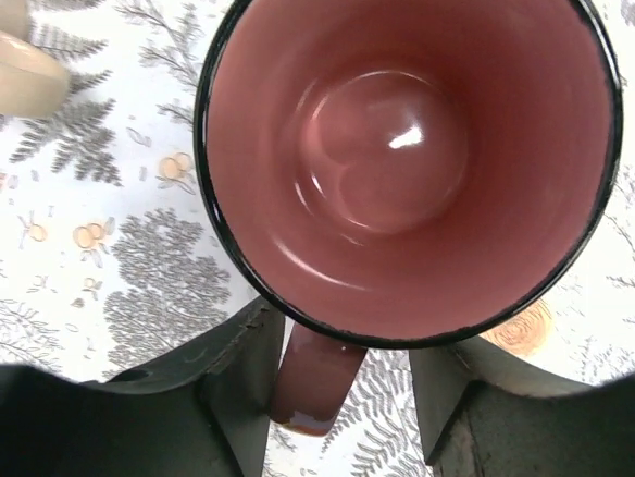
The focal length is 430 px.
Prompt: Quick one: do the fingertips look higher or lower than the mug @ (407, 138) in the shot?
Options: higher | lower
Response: lower

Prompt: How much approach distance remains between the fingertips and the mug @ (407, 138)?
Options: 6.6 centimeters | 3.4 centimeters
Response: 3.4 centimeters

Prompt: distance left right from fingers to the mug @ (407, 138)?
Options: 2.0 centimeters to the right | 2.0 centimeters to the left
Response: 2.0 centimeters to the right

